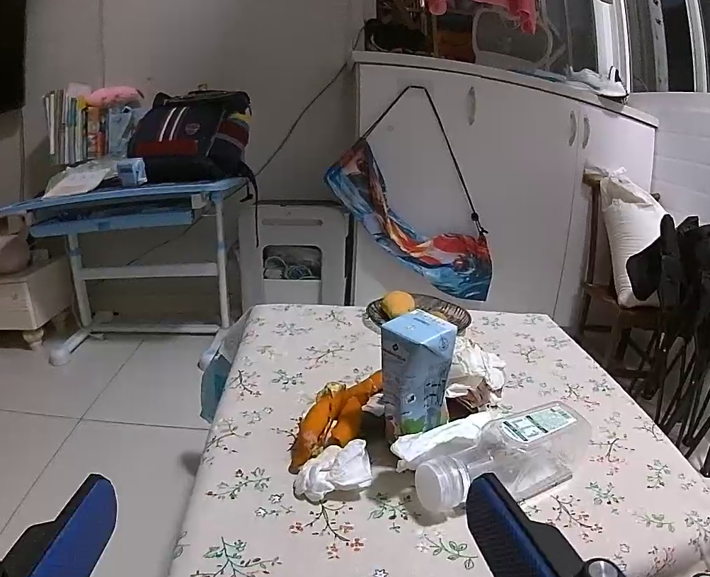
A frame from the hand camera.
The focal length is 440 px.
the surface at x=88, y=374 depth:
120.3 centimeters
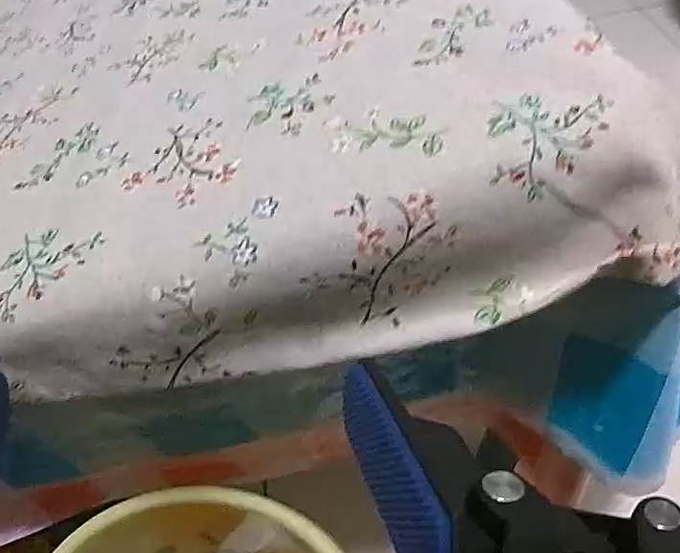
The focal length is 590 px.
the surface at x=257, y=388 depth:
26.3 centimeters
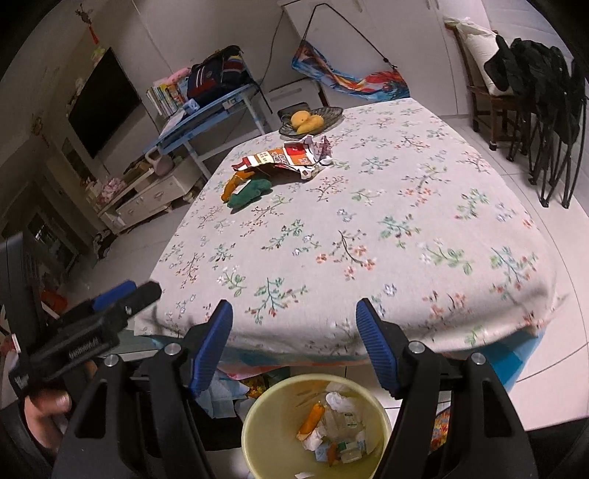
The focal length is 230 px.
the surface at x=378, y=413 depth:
21.6 centimeters
